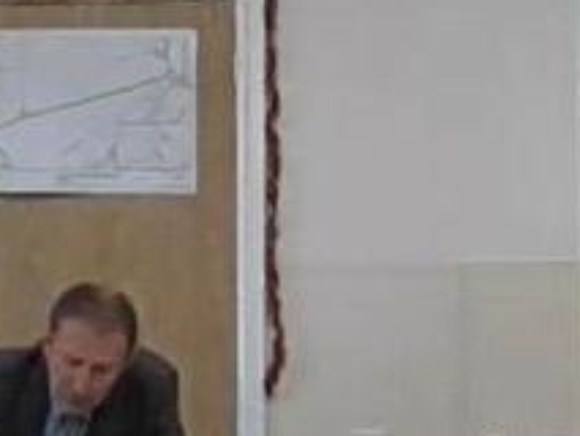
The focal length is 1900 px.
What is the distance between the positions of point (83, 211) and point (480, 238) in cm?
101

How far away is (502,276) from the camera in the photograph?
477cm

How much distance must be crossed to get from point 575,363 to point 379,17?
39.7 inches

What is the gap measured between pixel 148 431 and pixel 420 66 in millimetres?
1444

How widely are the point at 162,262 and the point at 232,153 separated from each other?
33 centimetres

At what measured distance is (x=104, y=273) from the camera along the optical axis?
4.84 m

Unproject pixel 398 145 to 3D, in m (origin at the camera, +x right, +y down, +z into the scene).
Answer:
(0.28, -0.18, 4.83)

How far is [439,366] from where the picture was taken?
15.7 feet

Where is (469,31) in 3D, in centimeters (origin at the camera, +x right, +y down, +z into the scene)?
(46, -47, 482)

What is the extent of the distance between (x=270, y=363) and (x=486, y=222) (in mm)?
648

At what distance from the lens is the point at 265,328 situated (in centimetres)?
478

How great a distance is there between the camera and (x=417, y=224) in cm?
480

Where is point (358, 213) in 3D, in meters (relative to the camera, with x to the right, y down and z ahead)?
(0.17, -0.01, 4.82)

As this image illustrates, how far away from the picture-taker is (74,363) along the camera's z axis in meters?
3.87

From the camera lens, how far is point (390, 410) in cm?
478

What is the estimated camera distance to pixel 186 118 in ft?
15.9

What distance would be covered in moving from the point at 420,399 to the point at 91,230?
94cm

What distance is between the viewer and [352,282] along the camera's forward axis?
4.80 meters
